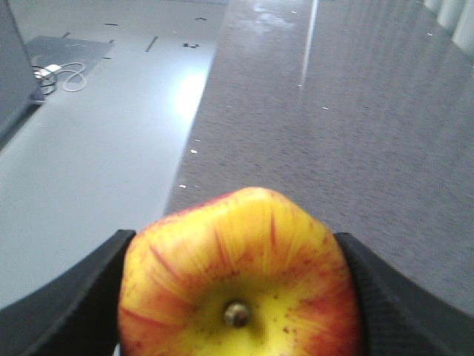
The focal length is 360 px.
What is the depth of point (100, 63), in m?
2.627
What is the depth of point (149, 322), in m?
0.088
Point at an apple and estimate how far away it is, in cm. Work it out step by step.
Location: (238, 274)
Opposite edges: (124, 271), (349, 271)
Apparent size = 349 - 124 = 225 px
True size: about 6.0 cm
Depth = focal length * true size / apparent size = 360 * 6.0 / 225 = 9.6 cm
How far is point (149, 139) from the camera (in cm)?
201.2
